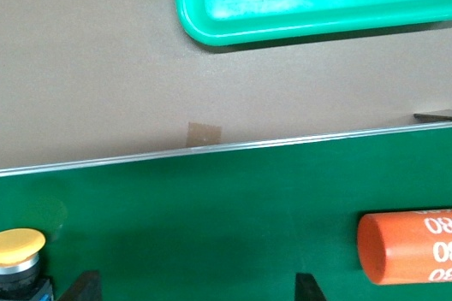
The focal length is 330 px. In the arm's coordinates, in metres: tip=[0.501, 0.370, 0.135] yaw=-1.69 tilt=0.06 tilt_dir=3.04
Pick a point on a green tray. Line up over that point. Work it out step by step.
Green tray: at (323, 5)
Spot straight below the gripper: (206, 228)
Error right in the image: about 0.096 m
Error up in the image: about 0.166 m
Image right, in the arm's axes = (cos(yaw), sin(yaw)) = (cos(-1.69), sin(-1.69)) = (-0.119, -0.993)
Image up, in the arm's axes = (-sin(yaw), cos(yaw)) = (0.993, -0.119)
Move = error right * image right + error up * image up = 0.096 * (-0.119, -0.993) + 0.166 * (0.993, -0.119) = (0.153, -0.115) m
Goal = tip + move = (0.501, 0.370) + (0.153, -0.115) = (0.654, 0.255) m
Distance to move = sqrt(0.153^2 + (-0.115)^2) = 0.191 m
Already lined up (within 0.02 m)? 0.191 >= 0.02, so no
